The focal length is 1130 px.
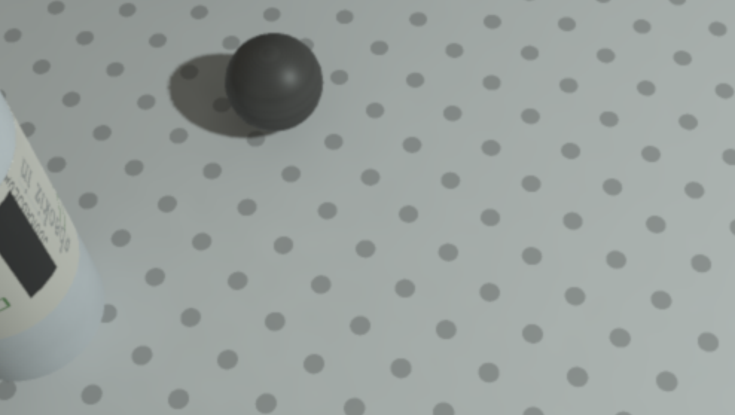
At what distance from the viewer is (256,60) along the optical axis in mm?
438

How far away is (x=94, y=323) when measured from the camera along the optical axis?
0.423m

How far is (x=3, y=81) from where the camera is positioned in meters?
0.484

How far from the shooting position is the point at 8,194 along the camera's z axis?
0.332m

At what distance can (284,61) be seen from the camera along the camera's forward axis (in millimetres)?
438

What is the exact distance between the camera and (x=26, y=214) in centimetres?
34.6

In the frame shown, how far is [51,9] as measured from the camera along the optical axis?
50.2cm
